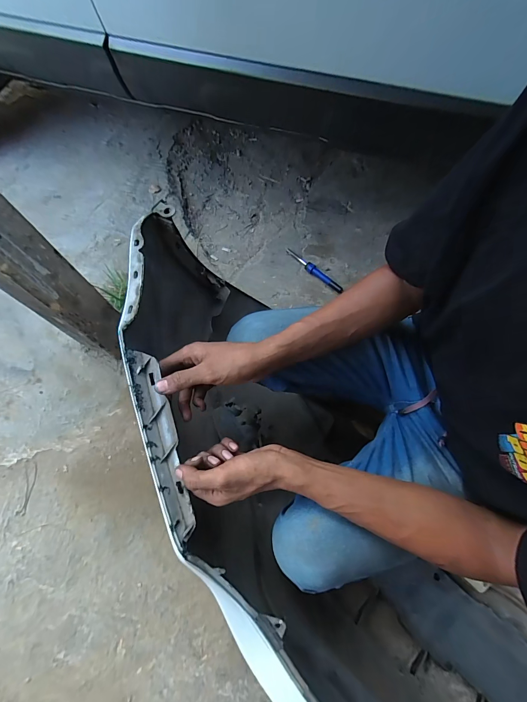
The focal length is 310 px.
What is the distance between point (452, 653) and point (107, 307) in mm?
1051

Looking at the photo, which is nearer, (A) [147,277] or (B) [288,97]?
(A) [147,277]

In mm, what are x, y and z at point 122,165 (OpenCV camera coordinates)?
(-494, -650, 1078)

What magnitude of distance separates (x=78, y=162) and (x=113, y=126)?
0.197m

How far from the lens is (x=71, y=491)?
0.764 meters

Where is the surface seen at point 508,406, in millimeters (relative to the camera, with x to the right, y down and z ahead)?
(227, 52, 285)

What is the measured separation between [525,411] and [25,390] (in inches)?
40.22

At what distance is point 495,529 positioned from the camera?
0.343m

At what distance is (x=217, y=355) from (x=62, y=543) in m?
0.701

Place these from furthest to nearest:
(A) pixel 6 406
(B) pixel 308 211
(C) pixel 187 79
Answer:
1. (B) pixel 308 211
2. (A) pixel 6 406
3. (C) pixel 187 79

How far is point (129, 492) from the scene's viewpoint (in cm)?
75.4

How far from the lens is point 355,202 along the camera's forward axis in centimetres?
102.1

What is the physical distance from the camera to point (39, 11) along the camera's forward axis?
63.7cm

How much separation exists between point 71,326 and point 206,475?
0.506 m

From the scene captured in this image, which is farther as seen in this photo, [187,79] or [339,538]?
[187,79]

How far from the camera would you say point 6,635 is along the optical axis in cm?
66.3

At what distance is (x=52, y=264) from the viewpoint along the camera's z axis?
563 mm

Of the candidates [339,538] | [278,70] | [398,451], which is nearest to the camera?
[339,538]

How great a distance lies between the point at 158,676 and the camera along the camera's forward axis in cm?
62.7

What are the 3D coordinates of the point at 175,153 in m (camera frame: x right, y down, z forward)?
(-0.312, -0.699, 1.090)

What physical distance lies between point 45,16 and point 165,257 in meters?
0.629

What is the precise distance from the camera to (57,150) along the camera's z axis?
1141mm
